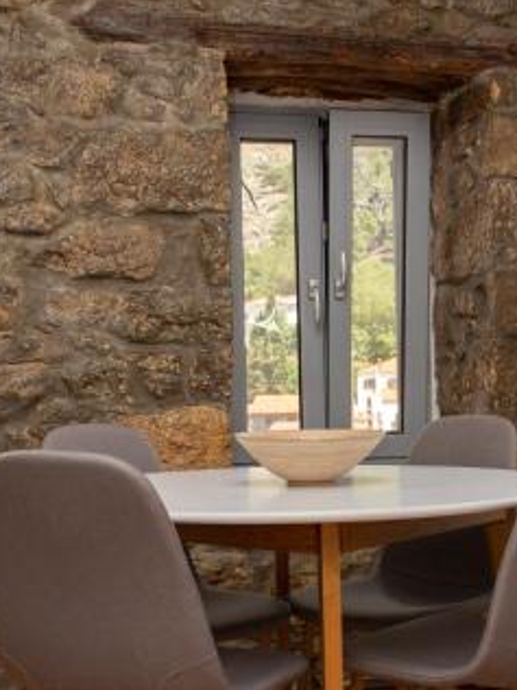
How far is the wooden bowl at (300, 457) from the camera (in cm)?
215.0
